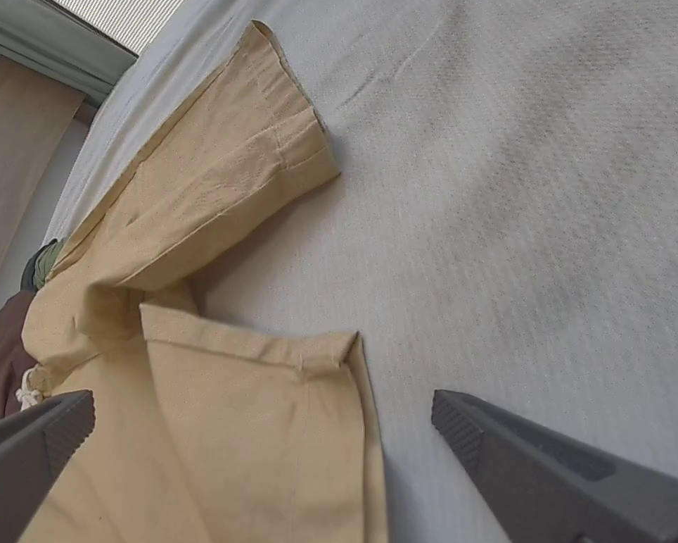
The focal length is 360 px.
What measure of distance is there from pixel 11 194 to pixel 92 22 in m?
0.702

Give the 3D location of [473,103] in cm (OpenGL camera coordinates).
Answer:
(5.0, 5.7, -12.0)

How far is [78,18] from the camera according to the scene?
0.878m

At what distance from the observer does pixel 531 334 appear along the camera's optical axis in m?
0.091

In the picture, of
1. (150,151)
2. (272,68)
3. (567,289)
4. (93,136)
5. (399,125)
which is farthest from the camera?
(93,136)

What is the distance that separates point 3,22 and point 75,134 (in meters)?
0.497

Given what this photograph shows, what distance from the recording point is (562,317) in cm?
8.7

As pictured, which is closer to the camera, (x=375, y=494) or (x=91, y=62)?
(x=375, y=494)

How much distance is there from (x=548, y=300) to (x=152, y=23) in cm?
143.5

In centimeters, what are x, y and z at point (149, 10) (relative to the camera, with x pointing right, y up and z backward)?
(-63.2, 90.1, -94.4)

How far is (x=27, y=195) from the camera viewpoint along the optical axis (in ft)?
2.788

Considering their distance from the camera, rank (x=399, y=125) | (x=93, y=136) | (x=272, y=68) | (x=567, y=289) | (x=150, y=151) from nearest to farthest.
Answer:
(x=567, y=289)
(x=399, y=125)
(x=272, y=68)
(x=150, y=151)
(x=93, y=136)

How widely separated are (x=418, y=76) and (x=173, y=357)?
0.509 ft

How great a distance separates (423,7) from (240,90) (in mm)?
159

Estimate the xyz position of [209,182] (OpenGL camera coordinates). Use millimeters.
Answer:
(-60, 41, -160)

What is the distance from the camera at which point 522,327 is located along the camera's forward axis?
93 millimetres

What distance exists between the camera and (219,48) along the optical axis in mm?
345

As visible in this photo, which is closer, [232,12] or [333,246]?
[333,246]

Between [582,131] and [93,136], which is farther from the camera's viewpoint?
[93,136]

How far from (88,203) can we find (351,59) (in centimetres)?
54.2

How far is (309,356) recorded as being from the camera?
12.5cm

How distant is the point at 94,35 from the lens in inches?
35.36

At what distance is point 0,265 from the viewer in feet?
2.451
